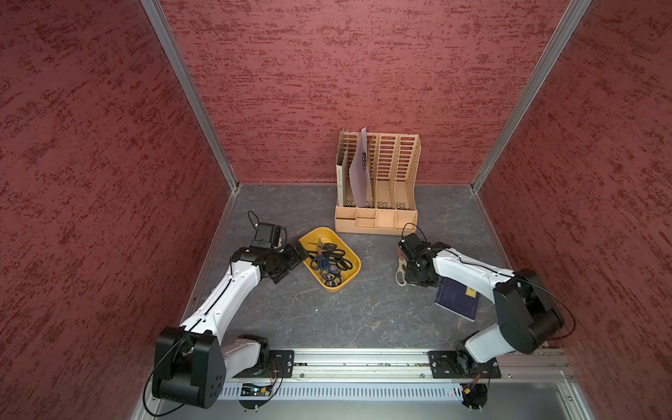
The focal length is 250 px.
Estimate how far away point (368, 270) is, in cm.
96.0
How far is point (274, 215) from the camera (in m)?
1.119
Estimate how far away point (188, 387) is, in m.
0.405
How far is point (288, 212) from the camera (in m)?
1.128
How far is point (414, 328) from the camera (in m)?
0.829
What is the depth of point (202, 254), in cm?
101.7
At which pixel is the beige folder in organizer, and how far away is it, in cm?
(341, 192), 96.2 cm
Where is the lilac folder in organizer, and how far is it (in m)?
(362, 193), 1.099 m
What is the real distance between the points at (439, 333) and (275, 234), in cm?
61.2
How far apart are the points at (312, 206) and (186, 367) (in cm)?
79.0
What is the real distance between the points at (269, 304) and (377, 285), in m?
0.384
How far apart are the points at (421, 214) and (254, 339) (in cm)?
80.9
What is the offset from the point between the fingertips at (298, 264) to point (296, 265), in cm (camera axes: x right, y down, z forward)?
1.3, -1.5, -9.4
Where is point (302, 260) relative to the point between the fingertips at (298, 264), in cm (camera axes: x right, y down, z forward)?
2.8, -3.1, -8.9
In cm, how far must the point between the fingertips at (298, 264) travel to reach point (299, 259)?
10.4
